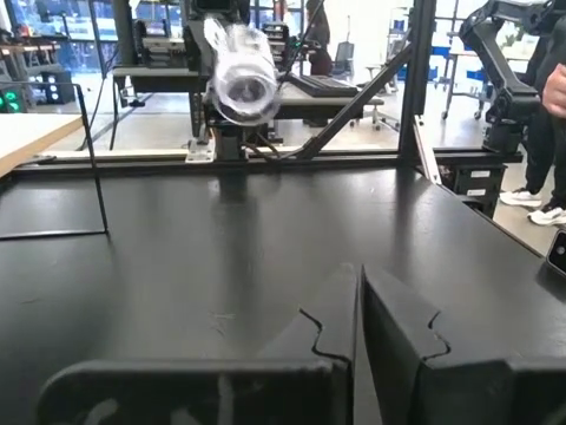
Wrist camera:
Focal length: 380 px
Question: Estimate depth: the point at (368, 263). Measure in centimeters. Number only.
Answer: 43.1

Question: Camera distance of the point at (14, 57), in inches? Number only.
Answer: 160.6

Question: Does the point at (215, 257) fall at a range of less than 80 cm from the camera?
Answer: yes

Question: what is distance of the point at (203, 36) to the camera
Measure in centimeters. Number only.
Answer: 46.2

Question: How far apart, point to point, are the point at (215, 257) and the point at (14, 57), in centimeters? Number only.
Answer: 472.3

